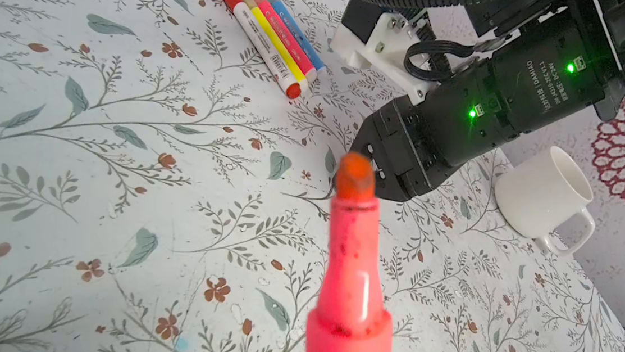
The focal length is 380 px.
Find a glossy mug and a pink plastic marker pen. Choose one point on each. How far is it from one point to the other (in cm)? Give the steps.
Glossy mug: at (543, 192), depth ≈ 47.4 cm
Pink plastic marker pen: at (289, 42), depth ≈ 40.1 cm
Gap across the image ≈ 34.0 cm
Depth gap = 47.4 − 40.1 = 7.3 cm
Total distance = √(gap across the image² + depth gap²) = √(34.0² + 7.3²) = 34.8 cm
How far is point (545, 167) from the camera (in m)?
0.470
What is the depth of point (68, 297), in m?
0.195
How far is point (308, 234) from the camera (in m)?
0.305
